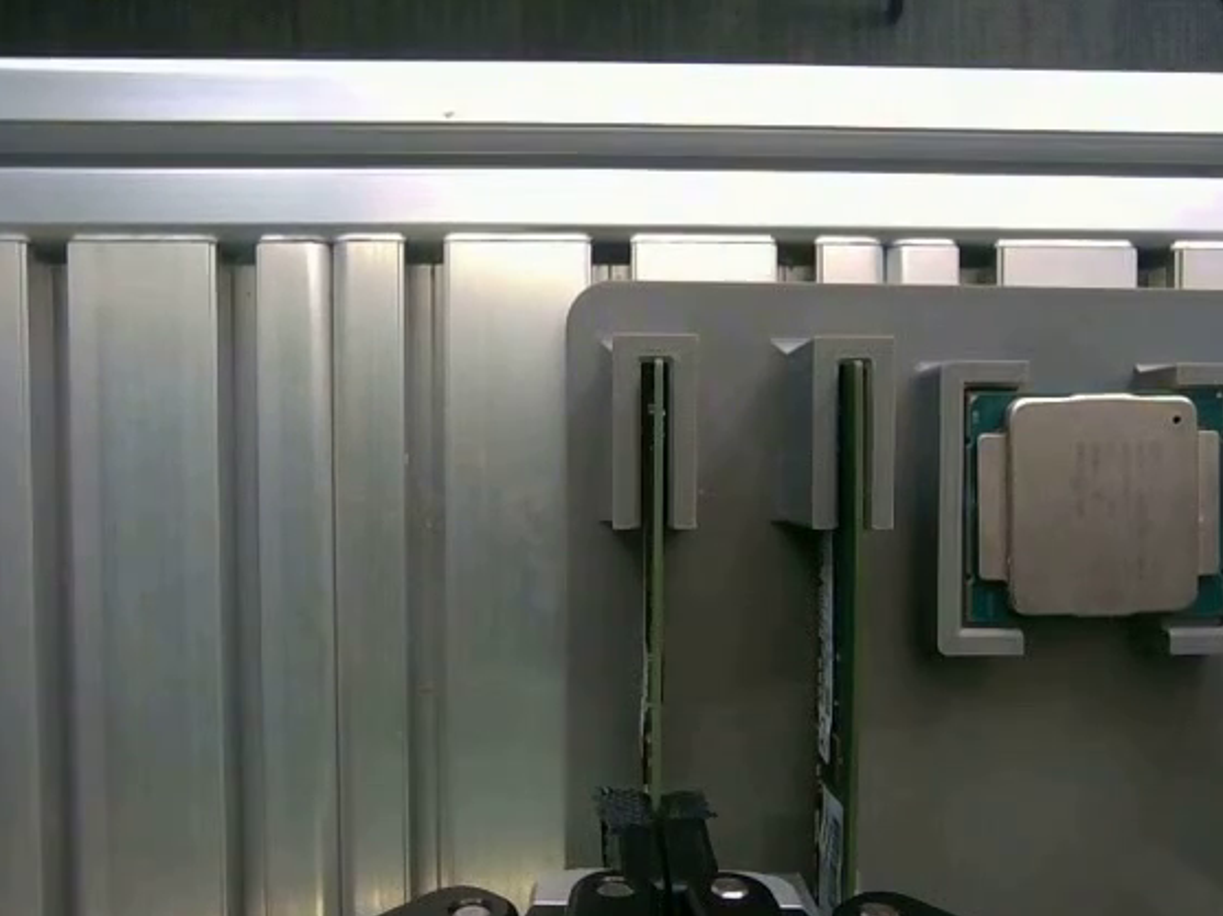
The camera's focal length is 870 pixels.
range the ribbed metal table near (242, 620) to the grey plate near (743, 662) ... 107 millimeters.
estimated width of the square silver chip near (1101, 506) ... 39 millimeters.
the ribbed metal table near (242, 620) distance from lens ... 186 millimeters.
